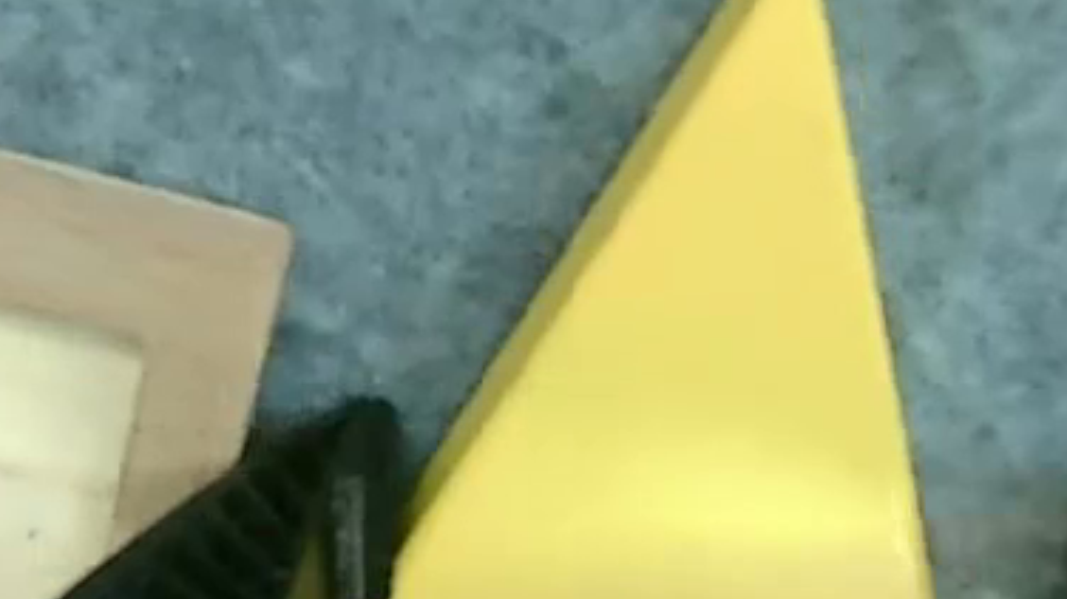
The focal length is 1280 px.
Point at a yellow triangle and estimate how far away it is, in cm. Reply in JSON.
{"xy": [719, 401], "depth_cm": 10.3}
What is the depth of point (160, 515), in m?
0.114
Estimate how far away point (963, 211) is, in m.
0.107
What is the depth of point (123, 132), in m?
0.106
